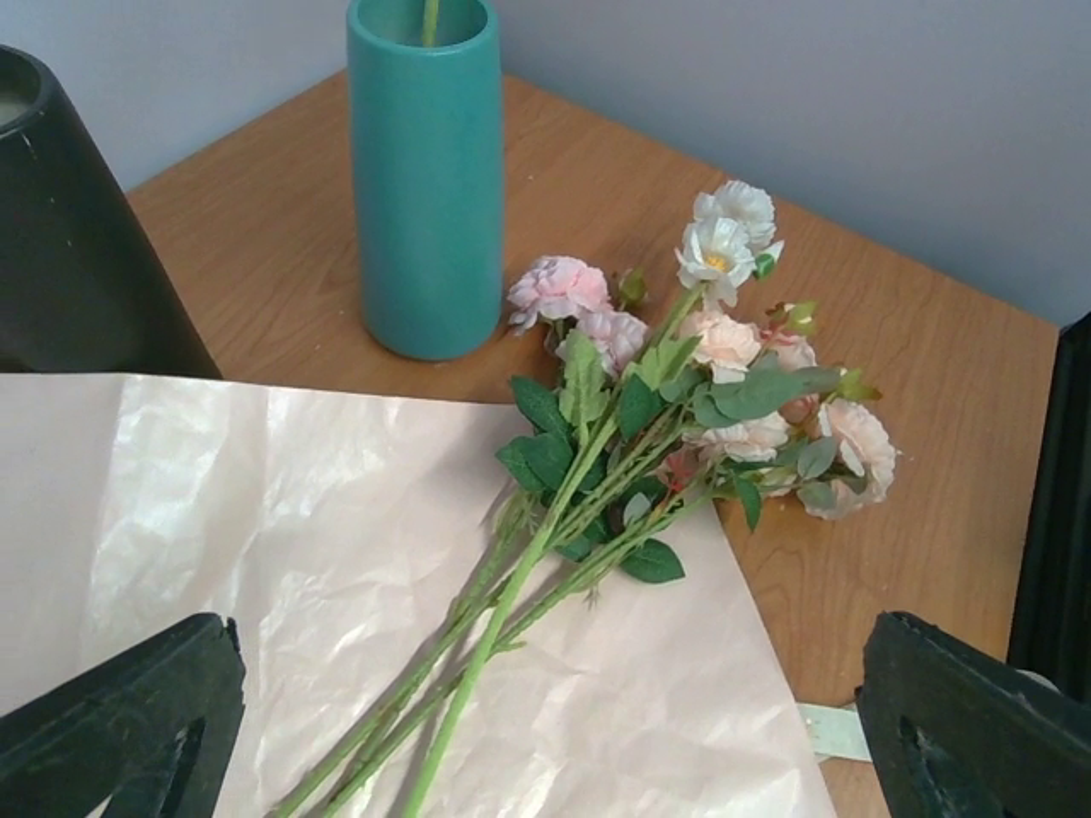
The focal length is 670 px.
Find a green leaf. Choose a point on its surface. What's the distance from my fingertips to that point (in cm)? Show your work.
Where the fingertips would meet: pixel (549, 655), depth ≈ 9.5 cm
Green leaf: pixel (653, 563), depth ≈ 39.3 cm
Ahead = object depth − fingertip depth = 39.3 − 9.5 = 29.8 cm
Right of the fingertips ≈ 6.6 cm
Down from the fingertips ≈ 5.5 cm
Distance = √(ahead² + right² + down²) = √(29.8² + 6.6² + 5.5²) = 31.0 cm
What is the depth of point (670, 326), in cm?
41.7
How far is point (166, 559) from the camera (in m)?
0.319
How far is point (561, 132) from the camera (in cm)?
64.5
